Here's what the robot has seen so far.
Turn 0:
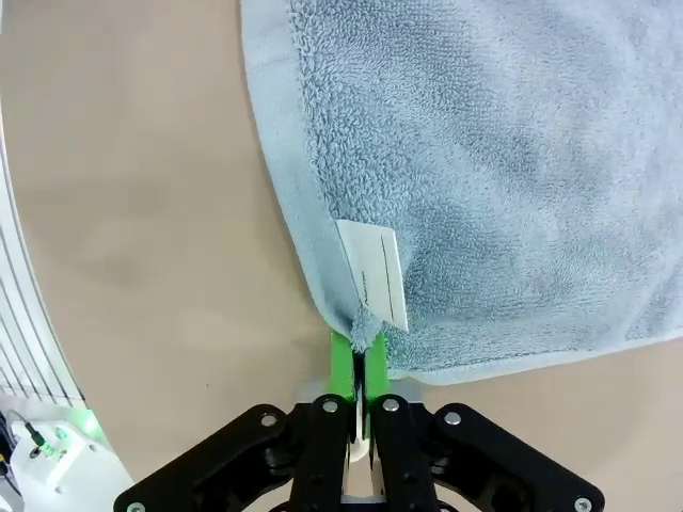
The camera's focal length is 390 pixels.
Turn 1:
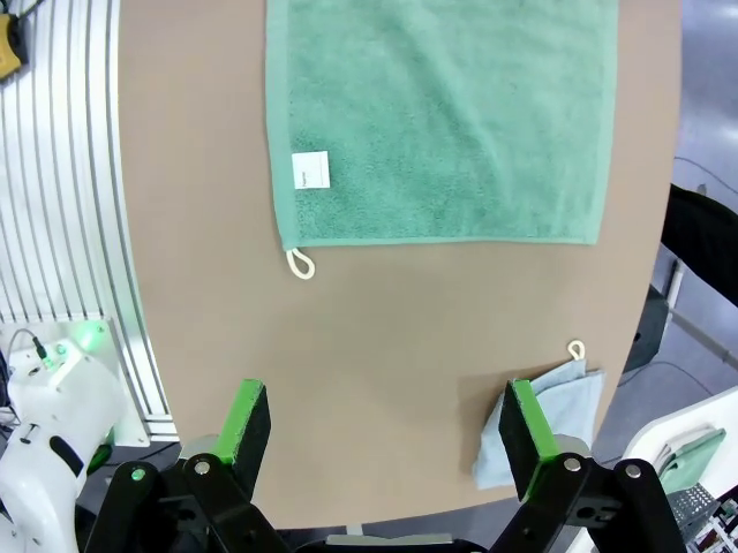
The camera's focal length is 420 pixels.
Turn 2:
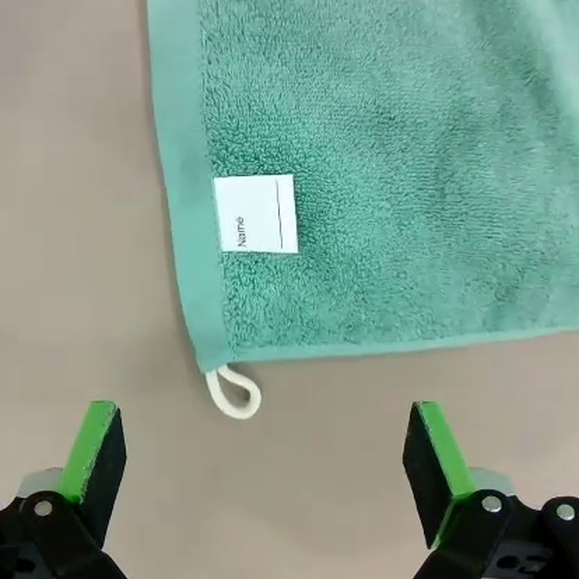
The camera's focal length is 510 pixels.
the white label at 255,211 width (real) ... 3.1 centimetres
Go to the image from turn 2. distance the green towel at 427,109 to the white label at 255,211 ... 8.0 centimetres
